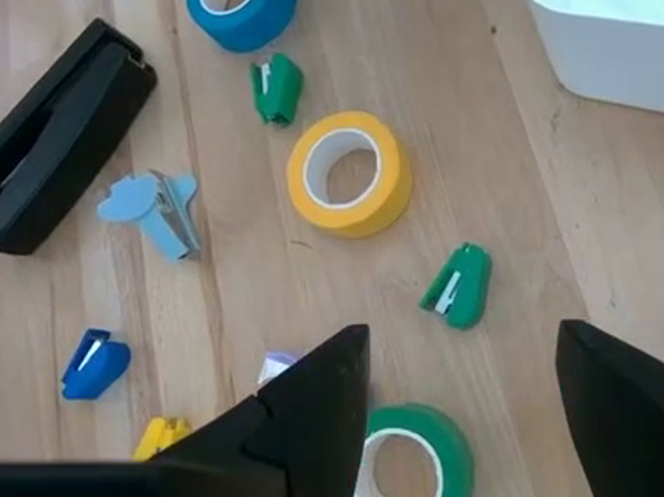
**Once the picture is given a quarter turn to the right, is the yellow tape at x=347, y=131 positioned lower or higher than the black stapler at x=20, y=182?**
Lower

**Suppose the yellow tape is centered in the frame; which way should the camera turn to center the light blue stapler remover instead, left or right?**
Left

**Would turning the camera left reduce the error in centring the light blue stapler remover?**
Yes

**Looking at this photo's reflection in a mirror, which side of the picture is the black stapler on, right or left?**
Right

